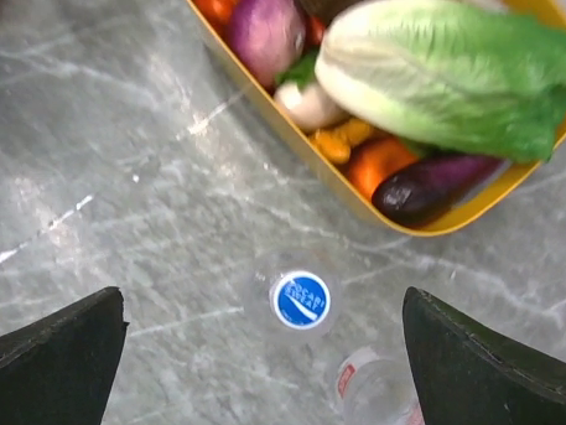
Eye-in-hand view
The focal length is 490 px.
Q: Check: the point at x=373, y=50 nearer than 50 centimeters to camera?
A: Yes
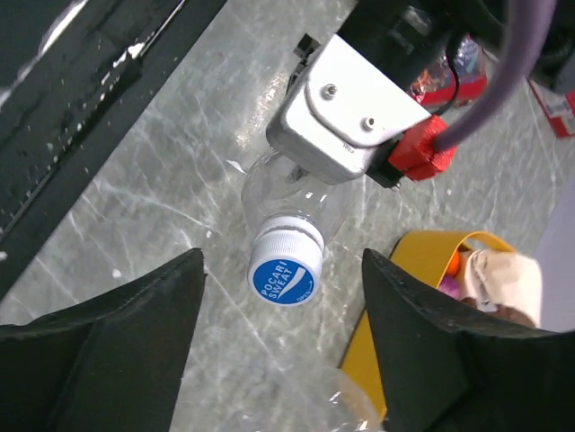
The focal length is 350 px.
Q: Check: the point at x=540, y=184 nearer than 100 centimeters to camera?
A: Yes
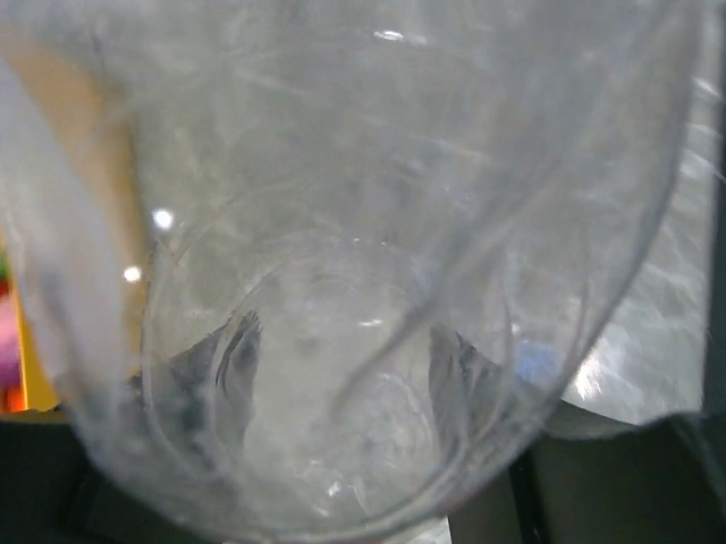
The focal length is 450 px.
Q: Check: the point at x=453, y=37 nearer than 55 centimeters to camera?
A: Yes
